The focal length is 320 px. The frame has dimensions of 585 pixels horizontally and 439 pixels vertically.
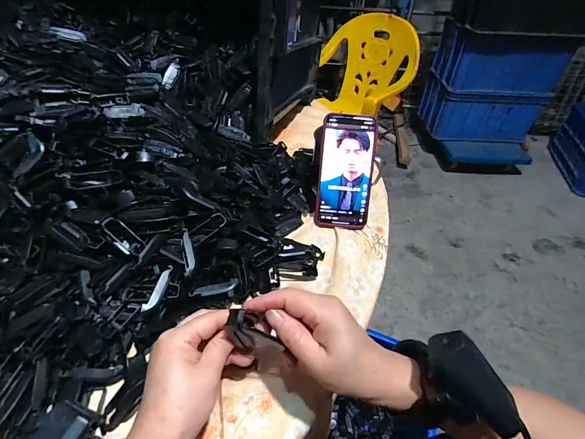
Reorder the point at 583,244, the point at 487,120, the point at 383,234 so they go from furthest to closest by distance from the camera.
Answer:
the point at 487,120, the point at 583,244, the point at 383,234

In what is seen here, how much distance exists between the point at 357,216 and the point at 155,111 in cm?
33.2

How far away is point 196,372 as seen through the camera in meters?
0.25

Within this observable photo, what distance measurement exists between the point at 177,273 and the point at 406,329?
1118 mm

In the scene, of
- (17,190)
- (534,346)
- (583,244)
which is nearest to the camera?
(17,190)

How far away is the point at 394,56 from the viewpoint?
1.57 meters

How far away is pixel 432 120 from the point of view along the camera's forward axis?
81.27 inches

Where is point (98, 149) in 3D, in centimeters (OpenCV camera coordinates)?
(-22.8, -8.3, 37.5)

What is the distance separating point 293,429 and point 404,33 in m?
1.70

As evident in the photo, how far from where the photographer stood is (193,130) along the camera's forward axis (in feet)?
1.52

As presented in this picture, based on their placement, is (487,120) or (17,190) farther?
(487,120)

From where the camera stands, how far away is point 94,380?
0.977ft

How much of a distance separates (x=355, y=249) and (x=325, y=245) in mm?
42

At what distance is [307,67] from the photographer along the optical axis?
72.4 centimetres

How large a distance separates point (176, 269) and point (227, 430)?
0.16 meters

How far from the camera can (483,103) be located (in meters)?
1.90

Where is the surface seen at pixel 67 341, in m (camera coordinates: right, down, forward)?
(-0.215, 0.116, 0.312)

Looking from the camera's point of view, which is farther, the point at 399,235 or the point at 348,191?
the point at 399,235

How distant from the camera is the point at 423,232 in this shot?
1.62 metres

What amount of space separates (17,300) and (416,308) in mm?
1305

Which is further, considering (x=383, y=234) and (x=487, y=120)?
(x=487, y=120)

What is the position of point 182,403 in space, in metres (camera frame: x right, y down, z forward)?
(-0.077, 0.128, 0.232)

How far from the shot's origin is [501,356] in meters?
1.16
